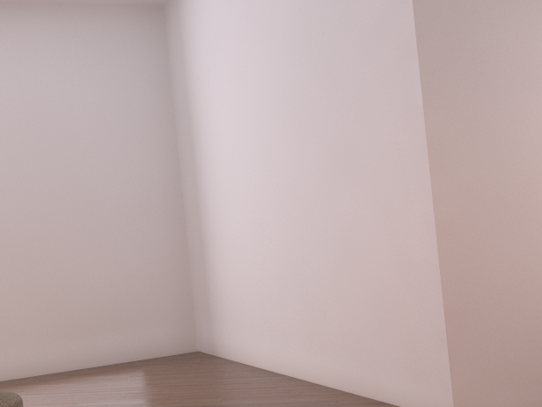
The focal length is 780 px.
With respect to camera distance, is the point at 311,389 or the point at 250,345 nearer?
the point at 311,389

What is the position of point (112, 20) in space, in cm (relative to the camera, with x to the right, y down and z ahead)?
(-145, -166, 723)

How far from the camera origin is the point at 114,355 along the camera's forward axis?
698 centimetres

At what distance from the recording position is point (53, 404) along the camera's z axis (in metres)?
5.27

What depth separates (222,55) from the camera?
20.2 ft

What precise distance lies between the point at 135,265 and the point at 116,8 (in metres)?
2.36

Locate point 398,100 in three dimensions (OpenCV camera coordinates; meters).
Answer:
(0.64, -0.52, 3.98)

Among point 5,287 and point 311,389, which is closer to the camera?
point 311,389

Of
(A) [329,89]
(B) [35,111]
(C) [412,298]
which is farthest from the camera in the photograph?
(B) [35,111]

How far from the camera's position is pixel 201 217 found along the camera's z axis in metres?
6.88

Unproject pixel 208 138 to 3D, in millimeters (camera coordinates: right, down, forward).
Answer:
(-527, -540, 6582)

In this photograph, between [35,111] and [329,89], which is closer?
[329,89]

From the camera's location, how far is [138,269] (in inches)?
280

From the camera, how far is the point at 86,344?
691 cm

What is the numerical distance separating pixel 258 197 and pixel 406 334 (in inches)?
77.9

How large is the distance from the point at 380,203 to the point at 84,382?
10.3 feet

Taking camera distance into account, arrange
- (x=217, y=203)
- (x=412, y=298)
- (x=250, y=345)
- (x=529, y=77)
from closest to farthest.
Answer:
(x=529, y=77) < (x=412, y=298) < (x=250, y=345) < (x=217, y=203)

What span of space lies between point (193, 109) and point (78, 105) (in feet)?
3.47

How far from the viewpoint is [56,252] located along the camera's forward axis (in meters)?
6.88

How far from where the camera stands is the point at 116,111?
23.5ft

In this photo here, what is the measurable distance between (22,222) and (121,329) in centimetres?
128

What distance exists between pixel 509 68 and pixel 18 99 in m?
4.63

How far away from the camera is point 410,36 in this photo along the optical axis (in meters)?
3.84
